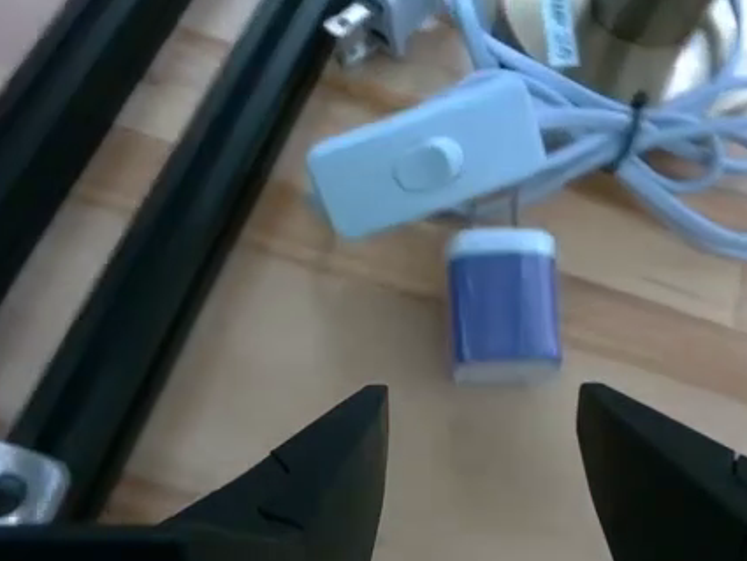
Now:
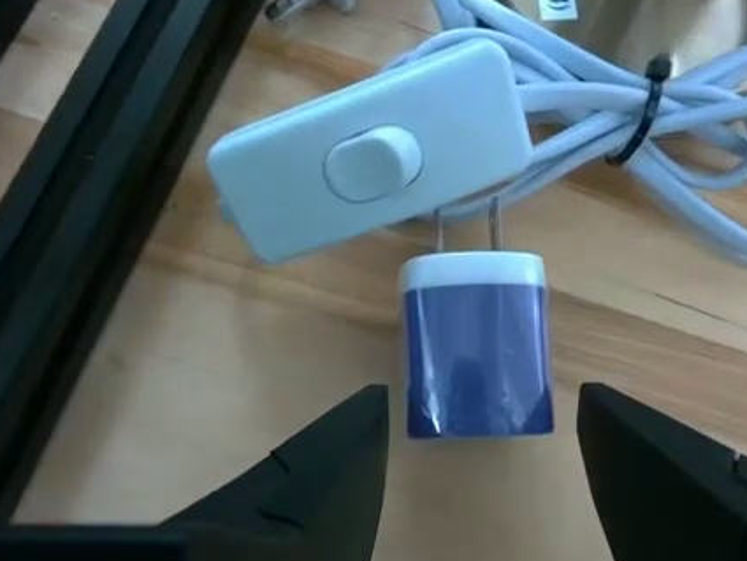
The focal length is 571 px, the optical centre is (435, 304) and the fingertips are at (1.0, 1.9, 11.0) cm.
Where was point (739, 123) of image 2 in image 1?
[703, 142]
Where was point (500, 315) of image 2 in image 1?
[520, 276]
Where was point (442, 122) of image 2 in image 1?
[479, 134]
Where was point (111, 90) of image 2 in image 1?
[226, 115]
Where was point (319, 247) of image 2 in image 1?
[386, 227]
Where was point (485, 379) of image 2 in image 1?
[509, 324]
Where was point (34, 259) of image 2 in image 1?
[167, 237]
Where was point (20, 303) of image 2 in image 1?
[158, 268]
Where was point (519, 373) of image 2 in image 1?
[536, 318]
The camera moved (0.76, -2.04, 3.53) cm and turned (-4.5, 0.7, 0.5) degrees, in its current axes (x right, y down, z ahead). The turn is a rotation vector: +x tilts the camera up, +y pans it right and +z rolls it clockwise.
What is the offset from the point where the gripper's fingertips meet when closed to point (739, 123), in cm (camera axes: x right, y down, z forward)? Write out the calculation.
In image 1: (703, 142)
Lens distortion: small
Without the rotation = (703, 142) rotated by (4.5, -0.7, -0.5) degrees = (700, 91)
Disparity in x = 700 - 739 = -39 px
Pixels from centre = 700 - 435 = 265 px
Depth = (focal length * move right - pixels from centre * move ahead) / disparity = (571 * 0.76 - 265 * 3.53) / (-39) = (433.96 - 935.45) / (-39) = -501.49 / (-39) = 12.9 cm
Right of the camera = (x - centre x) * depth / focal length = (739 - 435) * 12.9 / 571 = 6.9 cm
Down from the camera = (y - centre y) * depth / focal length = (123 - 304) * 12.9 / 571 = -4.1 cm
From the fingertips = (right, down, depth) - fingertips = (6.9, -4.1, 12.9) - (1.0, 1.9, 11.0) = (5.9, -6.0, 1.9) cm
Between the fingers? no
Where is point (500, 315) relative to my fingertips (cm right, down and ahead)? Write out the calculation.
In image 1: (520, 276)
Lens distortion: small
Without the rotation = (520, 276) rotated by (4.5, -0.7, -0.5) degrees = (513, 230)
Disparity in y = 230 - 315 = -85 px
Pixels from centre = 230 - 304 = -74 px
Depth = (focal length * move down - pixels from centre * move ahead) / disparity = (571 * (-2.04) - (-74) * 3.53) / (-85) = (-1164.84 - (-261.22)) / (-85) = -903.62 / (-85) = 10.6 cm
Right of the camera = (x - centre x) * depth / focal length = (500 - 435) * 10.6 / 571 = 1.2 cm
Down from the camera = (y - centre y) * depth / focal length = (315 - 304) * 10.6 / 571 = 0.2 cm
From the fingertips = (right, down, depth) - fingertips = (1.2, 0.2, 10.6) - (1.0, 1.9, 11.0) = (0.2, -1.7, -0.4) cm
Between the fingers? maybe
